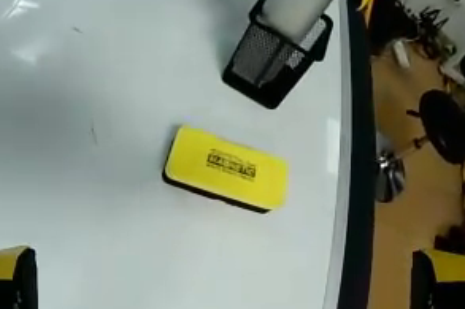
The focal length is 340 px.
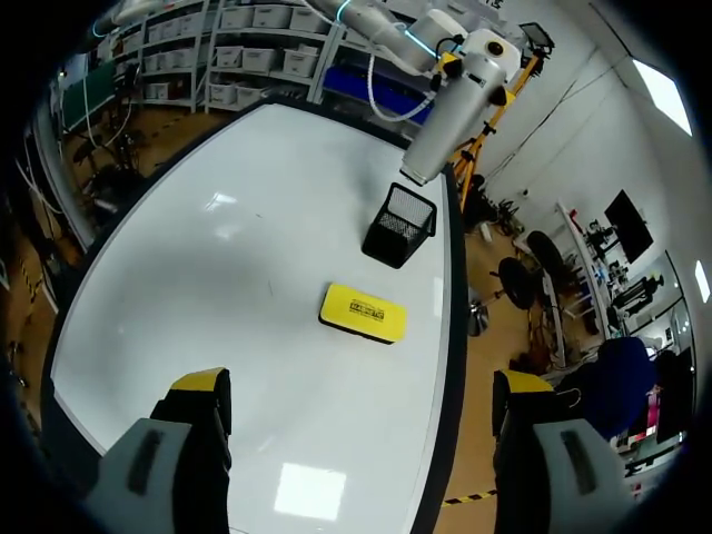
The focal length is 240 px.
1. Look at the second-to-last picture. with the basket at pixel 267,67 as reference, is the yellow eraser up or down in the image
down
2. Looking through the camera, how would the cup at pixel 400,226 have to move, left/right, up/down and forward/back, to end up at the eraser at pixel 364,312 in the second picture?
4.9 cm to the left / 11.2 cm down / 1.5 cm back
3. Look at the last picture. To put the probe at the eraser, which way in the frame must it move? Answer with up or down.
down
